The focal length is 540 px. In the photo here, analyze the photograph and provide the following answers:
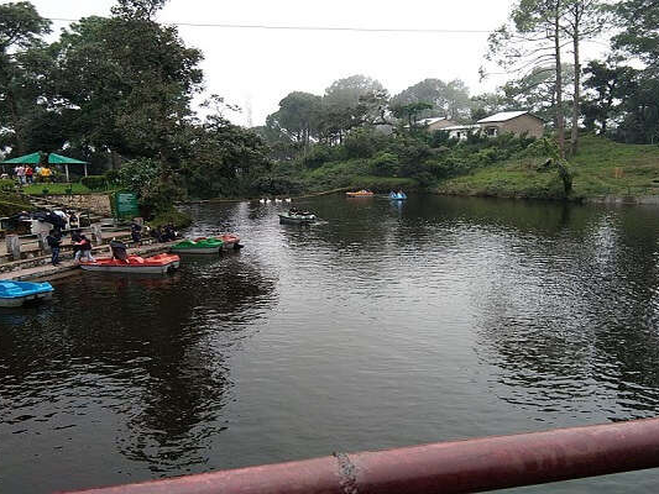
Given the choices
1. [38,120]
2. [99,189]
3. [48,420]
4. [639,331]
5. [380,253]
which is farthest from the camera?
[38,120]

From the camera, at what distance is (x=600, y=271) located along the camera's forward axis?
29287mm

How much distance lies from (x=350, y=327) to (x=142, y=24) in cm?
3011

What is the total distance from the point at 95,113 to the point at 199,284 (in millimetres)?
39512

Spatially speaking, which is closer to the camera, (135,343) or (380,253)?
(135,343)

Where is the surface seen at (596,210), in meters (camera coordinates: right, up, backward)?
(28.10, 3.84, -55.21)

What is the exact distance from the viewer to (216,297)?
26.2 meters

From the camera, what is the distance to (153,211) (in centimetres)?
4254

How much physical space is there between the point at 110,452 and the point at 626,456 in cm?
1332

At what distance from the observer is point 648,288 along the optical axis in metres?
25.5

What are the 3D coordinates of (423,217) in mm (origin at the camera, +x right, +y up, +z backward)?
(9594, 2952, -54567)

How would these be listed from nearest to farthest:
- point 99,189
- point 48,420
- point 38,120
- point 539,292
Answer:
point 48,420, point 539,292, point 99,189, point 38,120

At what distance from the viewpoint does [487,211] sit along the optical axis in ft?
189

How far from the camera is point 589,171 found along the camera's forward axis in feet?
234

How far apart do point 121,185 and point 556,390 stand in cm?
3727

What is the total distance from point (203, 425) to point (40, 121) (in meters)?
58.0

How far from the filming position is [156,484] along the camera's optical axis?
2.15 m

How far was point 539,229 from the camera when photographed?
44.6 metres

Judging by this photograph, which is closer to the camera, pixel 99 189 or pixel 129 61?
pixel 129 61

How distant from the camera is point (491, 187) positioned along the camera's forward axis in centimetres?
7462

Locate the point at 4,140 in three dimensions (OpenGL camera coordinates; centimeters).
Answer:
(-3749, 1238, -6540)

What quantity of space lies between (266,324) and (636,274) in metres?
20.1
